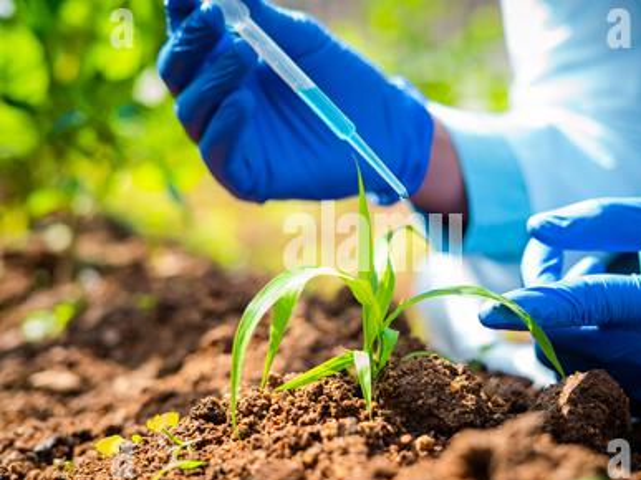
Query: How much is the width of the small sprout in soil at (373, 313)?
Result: 0.147 metres
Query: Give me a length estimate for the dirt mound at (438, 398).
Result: 0.067 metres
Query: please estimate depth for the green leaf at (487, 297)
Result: 0.690 metres
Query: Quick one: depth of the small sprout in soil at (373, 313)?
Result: 0.696 metres
